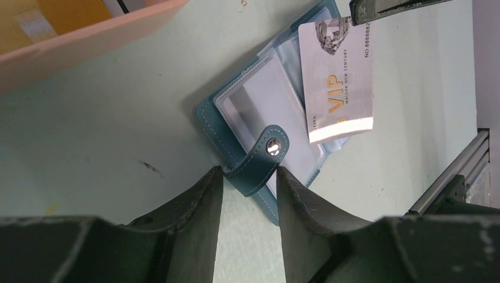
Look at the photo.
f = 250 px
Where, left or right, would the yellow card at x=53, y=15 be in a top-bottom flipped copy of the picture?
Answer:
Left.
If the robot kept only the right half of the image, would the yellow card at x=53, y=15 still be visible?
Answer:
No.
